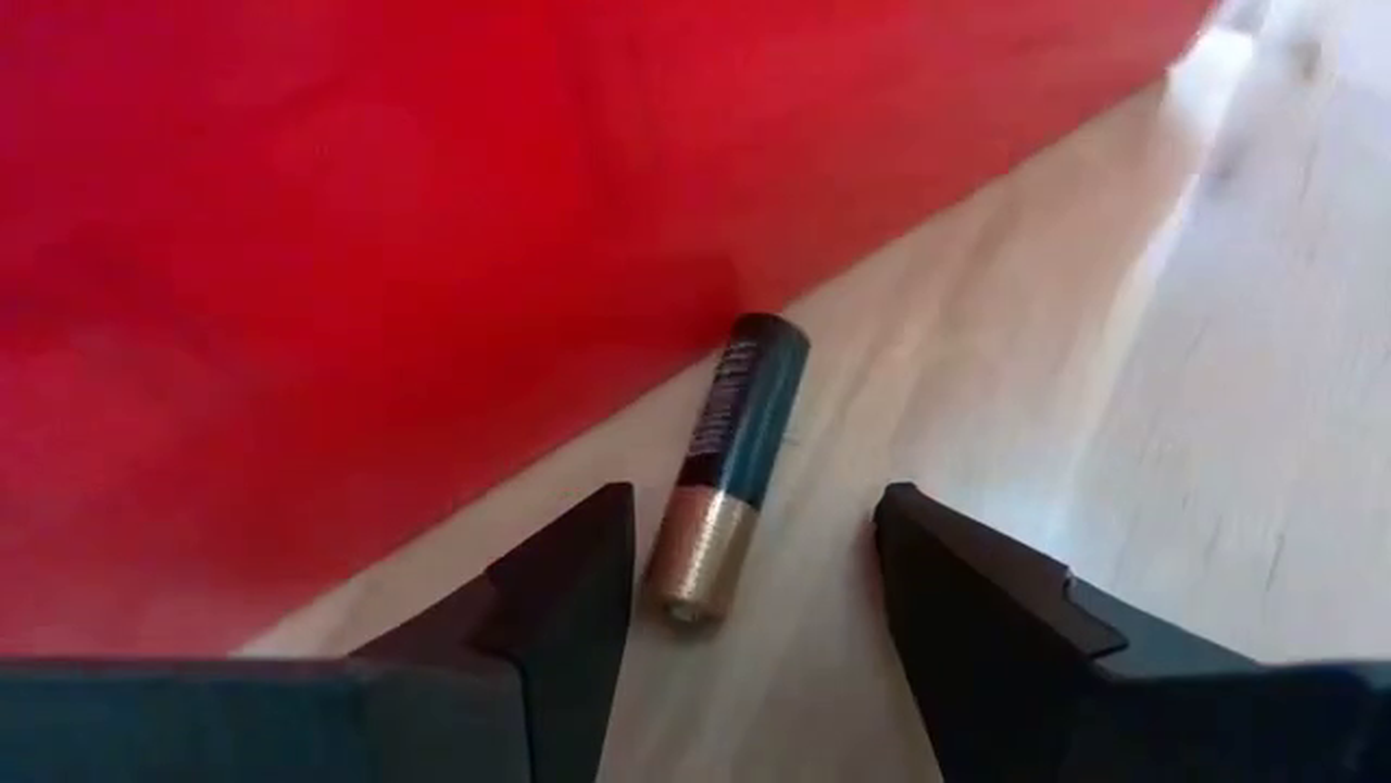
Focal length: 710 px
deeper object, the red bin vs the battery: the battery
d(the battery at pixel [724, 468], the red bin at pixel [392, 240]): 2 inches
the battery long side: 2 inches
